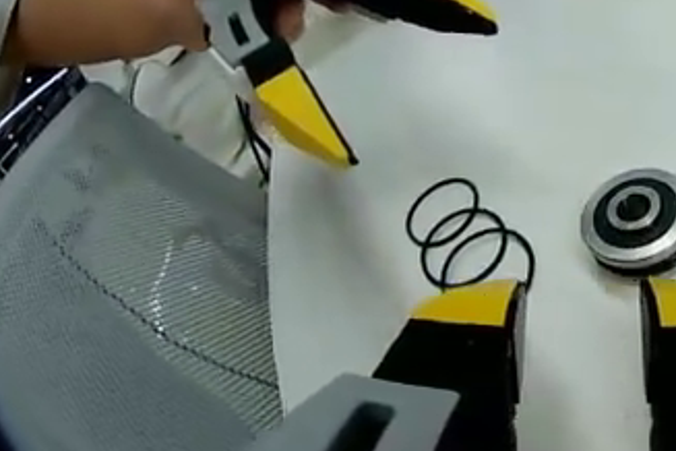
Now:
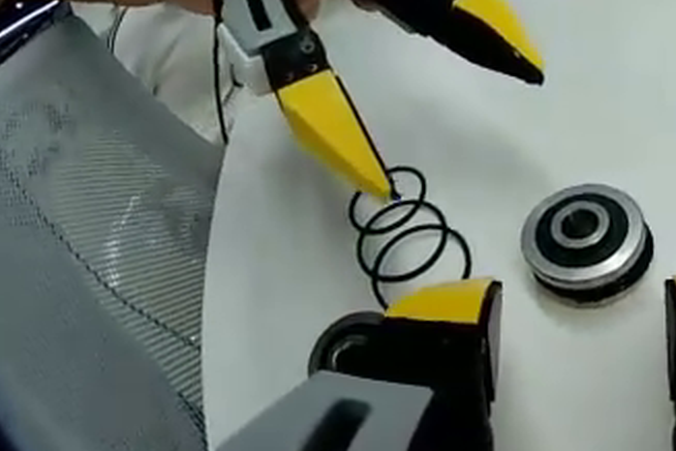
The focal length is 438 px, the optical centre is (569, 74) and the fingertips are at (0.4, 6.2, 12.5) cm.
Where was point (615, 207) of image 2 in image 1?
[664, 189]
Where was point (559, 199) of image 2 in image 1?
[612, 186]
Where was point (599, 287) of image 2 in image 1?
[657, 263]
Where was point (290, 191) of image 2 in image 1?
[335, 216]
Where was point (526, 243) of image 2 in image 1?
[585, 230]
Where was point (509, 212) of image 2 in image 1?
[562, 205]
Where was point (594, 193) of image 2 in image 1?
[644, 177]
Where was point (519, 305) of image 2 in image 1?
[582, 288]
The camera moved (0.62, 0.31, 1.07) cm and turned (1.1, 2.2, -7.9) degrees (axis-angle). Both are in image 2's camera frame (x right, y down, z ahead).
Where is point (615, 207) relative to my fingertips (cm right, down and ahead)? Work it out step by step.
In image 1: (664, 189)
Lens distortion: too large to triangulate
Depth ≈ 13.9 cm
Right of the camera ≈ 1.5 cm
Down from the camera ≈ 4.4 cm
Offset = (right, down, depth) − fingertips = (1.5, 4.4, 13.9) − (0.4, 6.2, 12.5) = (1.1, -1.8, 1.4) cm
Between the fingers? no
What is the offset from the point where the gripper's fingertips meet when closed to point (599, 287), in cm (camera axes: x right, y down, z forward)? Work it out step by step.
In image 1: (657, 263)
Lens distortion: too large to triangulate
Depth ≈ 12.4 cm
Right of the camera ≈ 0.9 cm
Down from the camera ≈ 6.6 cm
Offset = (right, down, depth) − fingertips = (0.9, 6.6, 12.4) − (0.4, 6.2, 12.5) = (0.5, 0.4, -0.1) cm
Between the fingers? yes
